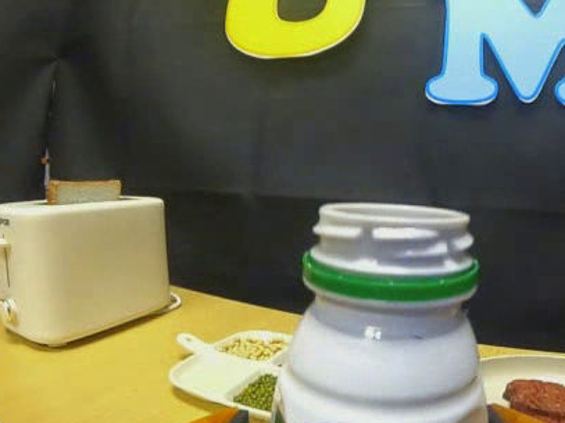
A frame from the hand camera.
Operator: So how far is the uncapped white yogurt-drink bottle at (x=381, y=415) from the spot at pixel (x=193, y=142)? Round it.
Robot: 73 cm
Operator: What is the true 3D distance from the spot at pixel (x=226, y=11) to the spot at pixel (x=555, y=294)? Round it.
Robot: 76 cm
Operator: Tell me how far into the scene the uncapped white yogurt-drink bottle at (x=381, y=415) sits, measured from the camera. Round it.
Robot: 9 cm
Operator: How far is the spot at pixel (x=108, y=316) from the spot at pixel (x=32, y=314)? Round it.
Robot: 9 cm
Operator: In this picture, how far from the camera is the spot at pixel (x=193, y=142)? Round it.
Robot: 77 cm
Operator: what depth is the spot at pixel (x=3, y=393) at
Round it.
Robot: 31 cm
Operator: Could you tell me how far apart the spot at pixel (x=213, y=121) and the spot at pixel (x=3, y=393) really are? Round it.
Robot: 58 cm
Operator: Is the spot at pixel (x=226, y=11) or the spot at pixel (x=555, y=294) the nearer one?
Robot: the spot at pixel (x=555, y=294)
